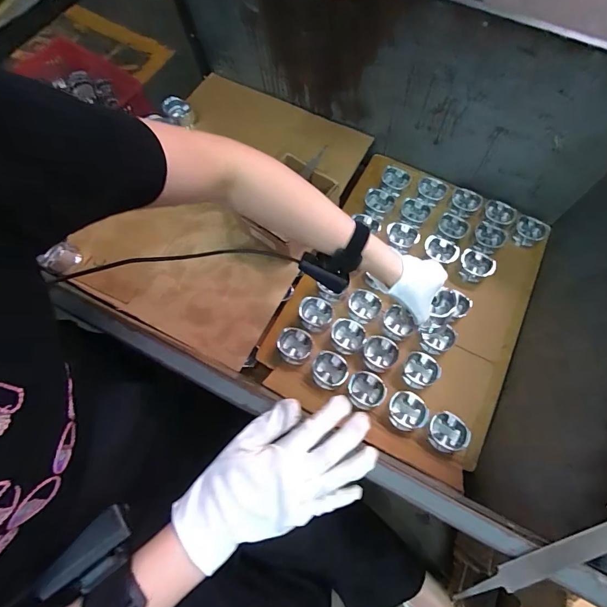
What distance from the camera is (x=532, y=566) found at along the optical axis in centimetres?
30.1

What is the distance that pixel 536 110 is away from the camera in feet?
2.082

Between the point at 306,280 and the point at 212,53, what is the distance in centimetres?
68.2

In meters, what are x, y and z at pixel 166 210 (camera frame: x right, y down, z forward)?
(-0.314, -0.224, 0.867)

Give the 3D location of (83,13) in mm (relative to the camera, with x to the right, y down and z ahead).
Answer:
(-897, -1210, 1519)

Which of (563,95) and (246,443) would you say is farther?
(563,95)

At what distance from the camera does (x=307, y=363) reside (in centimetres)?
78.1

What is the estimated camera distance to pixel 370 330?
0.782m

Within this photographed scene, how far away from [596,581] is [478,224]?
71.9 centimetres

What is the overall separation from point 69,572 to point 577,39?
91.4 cm

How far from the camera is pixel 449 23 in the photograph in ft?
1.930

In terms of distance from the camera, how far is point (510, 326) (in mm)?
791

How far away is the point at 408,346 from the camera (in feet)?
2.527

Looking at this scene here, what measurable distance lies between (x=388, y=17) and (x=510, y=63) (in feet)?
0.813

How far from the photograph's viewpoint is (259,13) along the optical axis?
0.793 metres

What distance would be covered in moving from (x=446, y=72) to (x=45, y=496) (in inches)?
34.39

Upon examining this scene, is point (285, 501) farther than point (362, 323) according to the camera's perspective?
No

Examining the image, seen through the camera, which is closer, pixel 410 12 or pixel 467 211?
pixel 410 12

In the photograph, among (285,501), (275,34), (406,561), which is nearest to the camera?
(285,501)

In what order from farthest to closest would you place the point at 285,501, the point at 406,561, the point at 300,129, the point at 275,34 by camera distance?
the point at 300,129 → the point at 275,34 → the point at 406,561 → the point at 285,501

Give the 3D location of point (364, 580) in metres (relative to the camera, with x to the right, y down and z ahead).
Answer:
(0.112, 0.480, 0.637)

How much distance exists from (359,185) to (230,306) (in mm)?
518

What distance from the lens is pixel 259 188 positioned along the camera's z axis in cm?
37.9
